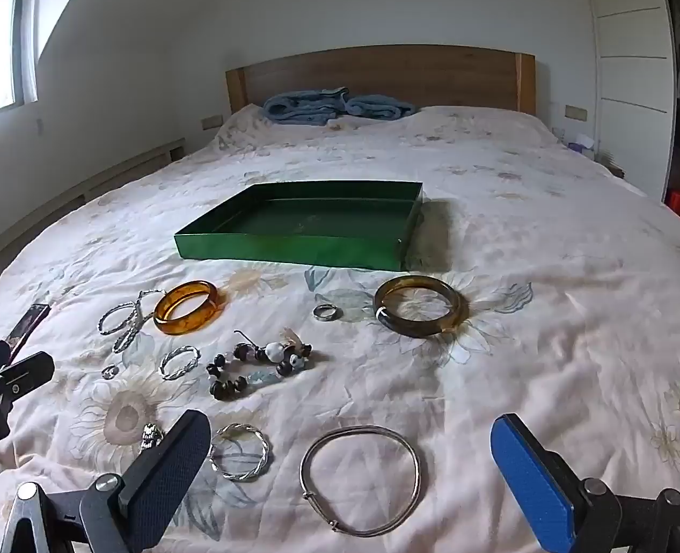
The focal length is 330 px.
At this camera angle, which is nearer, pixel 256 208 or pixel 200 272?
pixel 200 272

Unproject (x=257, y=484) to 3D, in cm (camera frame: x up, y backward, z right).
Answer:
(-11.9, -16.0, -4.9)

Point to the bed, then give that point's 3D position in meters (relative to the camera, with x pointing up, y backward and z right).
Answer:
[558, 299], at (-0.016, -0.261, 0.204)

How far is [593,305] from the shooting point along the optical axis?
0.247 meters

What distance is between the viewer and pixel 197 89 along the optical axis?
6.125ft

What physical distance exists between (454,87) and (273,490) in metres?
1.997

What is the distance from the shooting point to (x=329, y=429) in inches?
7.37

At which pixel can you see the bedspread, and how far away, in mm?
[558,326], 233 mm

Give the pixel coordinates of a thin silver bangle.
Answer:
(361, 481)

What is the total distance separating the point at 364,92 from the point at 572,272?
5.826ft

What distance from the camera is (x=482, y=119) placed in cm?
132.2

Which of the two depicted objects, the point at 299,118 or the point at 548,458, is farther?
the point at 299,118

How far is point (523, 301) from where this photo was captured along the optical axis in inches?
10.47

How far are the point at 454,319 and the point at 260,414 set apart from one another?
0.167 meters

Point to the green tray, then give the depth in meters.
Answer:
(290, 248), 0.356 meters

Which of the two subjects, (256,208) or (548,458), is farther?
(256,208)

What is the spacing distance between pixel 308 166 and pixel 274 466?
727 millimetres

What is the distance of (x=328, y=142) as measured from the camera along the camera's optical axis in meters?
1.168

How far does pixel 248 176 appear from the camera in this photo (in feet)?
2.621

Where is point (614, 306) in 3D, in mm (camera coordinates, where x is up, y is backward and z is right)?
(-20, -241, 268)

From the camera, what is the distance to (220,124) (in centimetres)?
200.0
